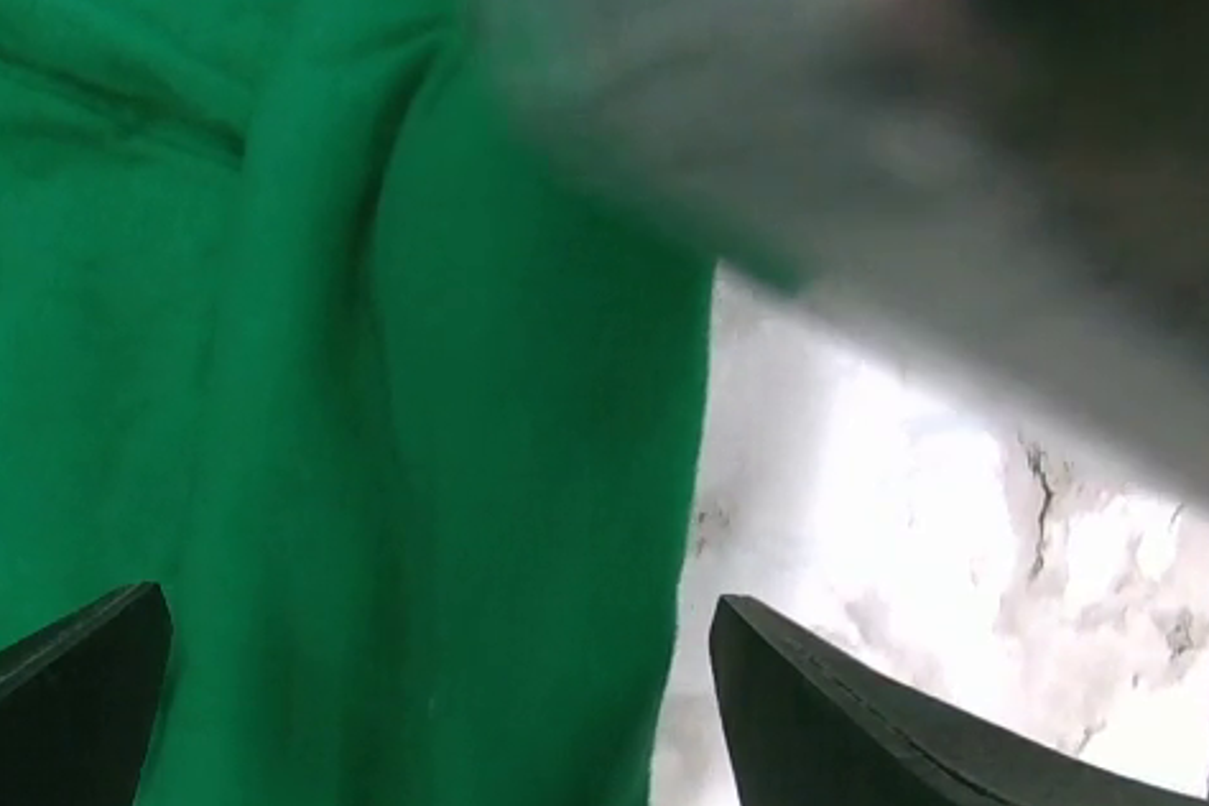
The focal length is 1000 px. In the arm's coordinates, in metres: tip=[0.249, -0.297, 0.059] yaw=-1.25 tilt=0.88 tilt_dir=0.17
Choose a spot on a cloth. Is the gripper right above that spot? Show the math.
Cloth: at (113, 238)
Spot straight below the gripper: (430, 619)
Error right in the image ≈ -0.051 m
Error up in the image ≈ 0.062 m
Image right, in the arm's axes = (cos(yaw), sin(yaw)) = (cos(-1.25), sin(-1.25)) = (0.315, -0.949)
Image up, in the arm's axes = (-sin(yaw), cos(yaw)) = (0.949, 0.315)
Move = error right × image right + error up × image up = -0.051 × (0.315, -0.949) + 0.062 × (0.949, 0.315) = (0.043, 0.068) m
New position = tip + move = (0.249, -0.297) + (0.043, 0.068) = (0.292, -0.229) m
Distance to move = √(0.043² + 0.068²) = 0.080 m
Lined up (within 0.02 m)? 0.080 ≥ 0.02, so no
